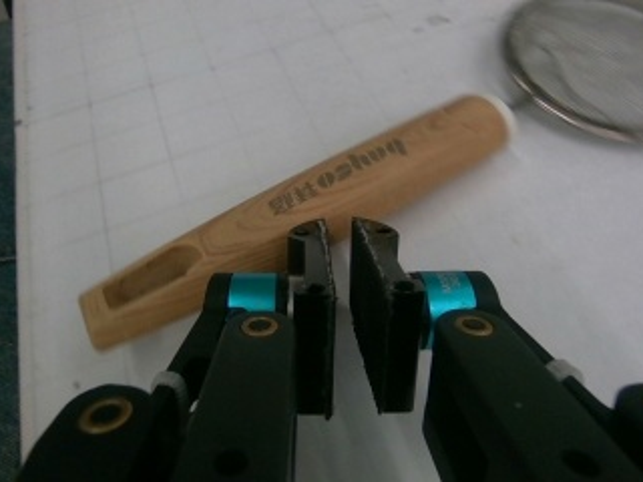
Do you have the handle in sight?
Yes
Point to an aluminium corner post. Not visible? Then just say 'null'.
null
